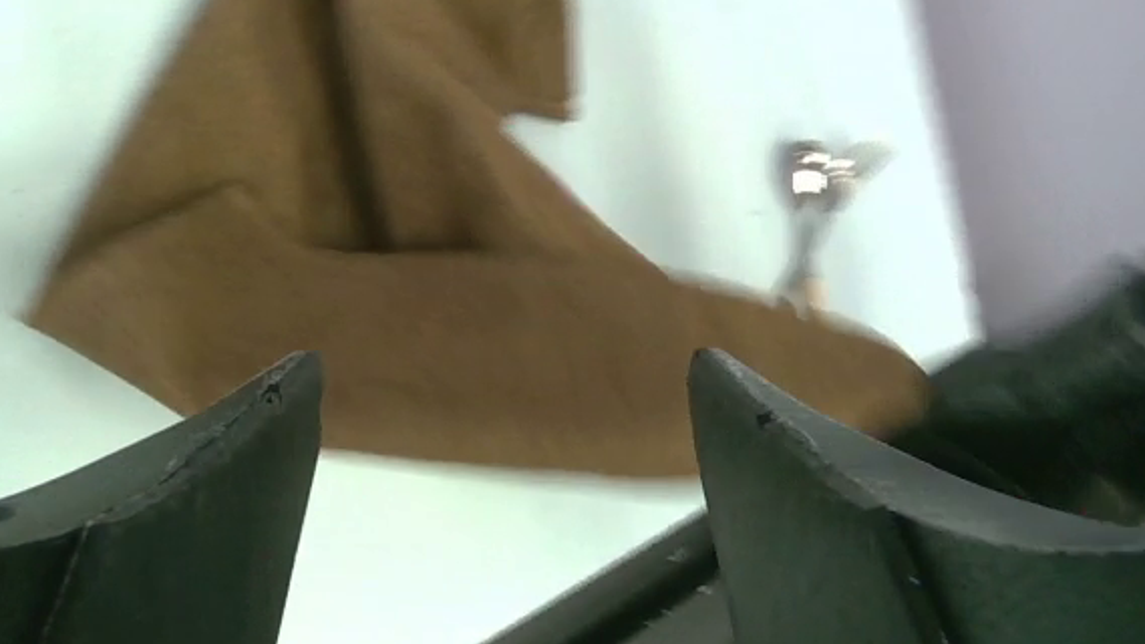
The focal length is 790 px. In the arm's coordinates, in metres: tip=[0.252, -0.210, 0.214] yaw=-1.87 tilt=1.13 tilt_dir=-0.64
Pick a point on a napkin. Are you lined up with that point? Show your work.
Napkin: at (365, 230)
Where the gripper would land, going straight down: (213, 367)
Error right in the picture ≈ 0.054 m
Error up in the picture ≈ 0.058 m
Picture right, in the arm's axes = (cos(yaw), sin(yaw)) = (cos(-1.87), sin(-1.87)) = (-0.295, -0.956)
Picture up, in the arm's axes = (-sin(yaw), cos(yaw)) = (0.956, -0.295)
Move = error right × picture right + error up × picture up = 0.054 × (-0.295, -0.956) + 0.058 × (0.956, -0.295) = (0.040, -0.069) m
Goal = tip + move = (0.252, -0.210) + (0.040, -0.069) = (0.292, -0.279) m
Distance to move = √(0.040² + (-0.069)²) = 0.080 m
Lined up (within 0.02 m)? 0.080 ≥ 0.02, so no
